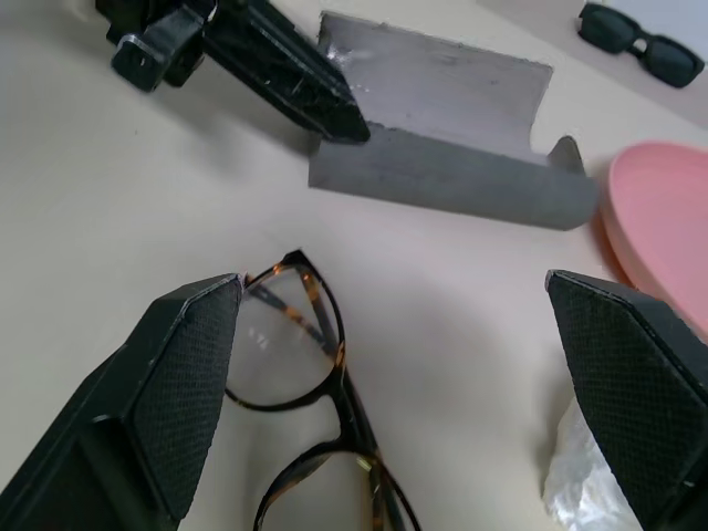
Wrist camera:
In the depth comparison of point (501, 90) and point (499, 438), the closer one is point (499, 438).
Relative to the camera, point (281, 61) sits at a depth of 158 mm.
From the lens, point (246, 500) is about 127 mm away.
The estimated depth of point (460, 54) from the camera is 256 mm.
